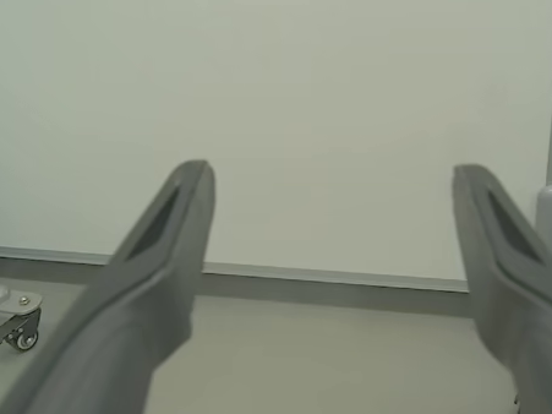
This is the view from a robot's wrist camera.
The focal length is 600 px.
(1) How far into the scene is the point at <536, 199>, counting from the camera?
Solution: 77.8 cm
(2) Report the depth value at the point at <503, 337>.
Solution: 8.7 cm
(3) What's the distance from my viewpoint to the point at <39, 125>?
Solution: 93.2 cm
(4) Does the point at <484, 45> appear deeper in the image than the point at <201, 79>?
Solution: no
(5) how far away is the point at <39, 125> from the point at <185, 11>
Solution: 31.3 cm
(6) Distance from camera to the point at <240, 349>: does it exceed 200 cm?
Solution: no
